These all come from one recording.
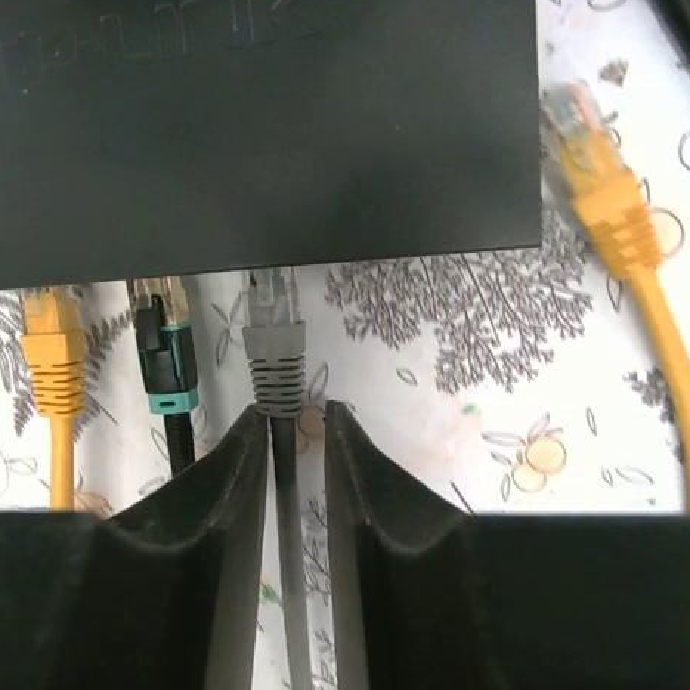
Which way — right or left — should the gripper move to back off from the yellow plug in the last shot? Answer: left
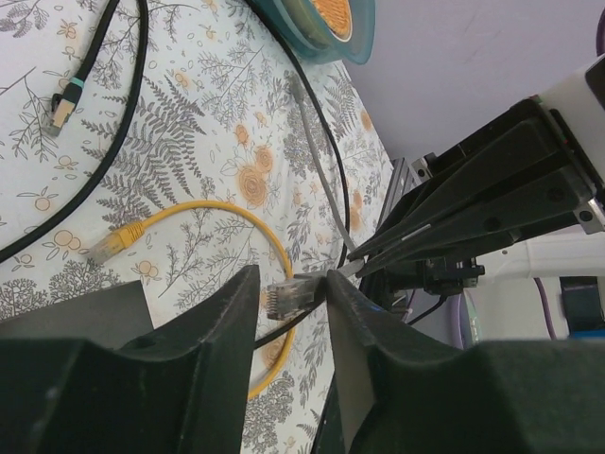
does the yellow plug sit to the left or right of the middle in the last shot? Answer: left
